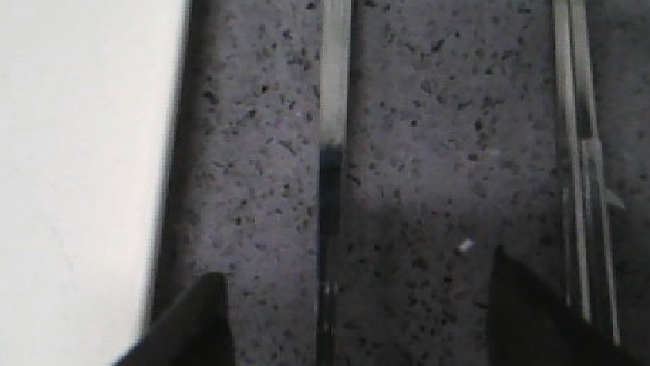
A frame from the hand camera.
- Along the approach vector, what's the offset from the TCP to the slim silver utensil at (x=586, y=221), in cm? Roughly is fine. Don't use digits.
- Six centimetres
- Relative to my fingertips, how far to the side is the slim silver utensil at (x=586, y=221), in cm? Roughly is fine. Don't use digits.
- Right six centimetres
